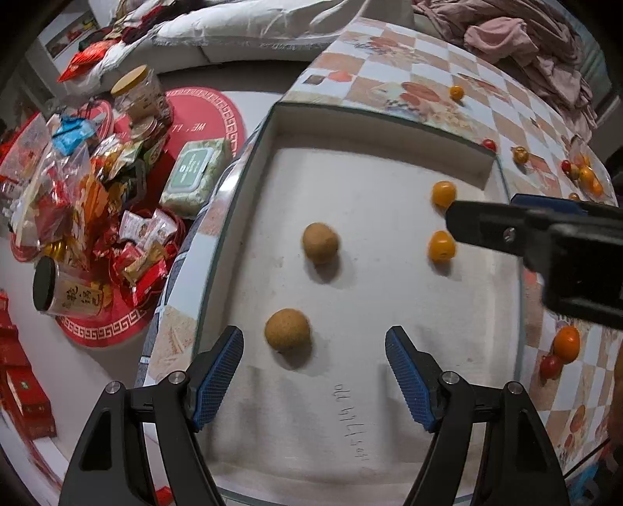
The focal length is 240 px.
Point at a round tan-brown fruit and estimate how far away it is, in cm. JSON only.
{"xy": [286, 331], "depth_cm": 12.5}
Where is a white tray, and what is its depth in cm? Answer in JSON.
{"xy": [323, 427], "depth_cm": 12.9}
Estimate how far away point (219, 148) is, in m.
0.363
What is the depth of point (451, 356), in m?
0.141
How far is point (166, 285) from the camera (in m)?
0.171
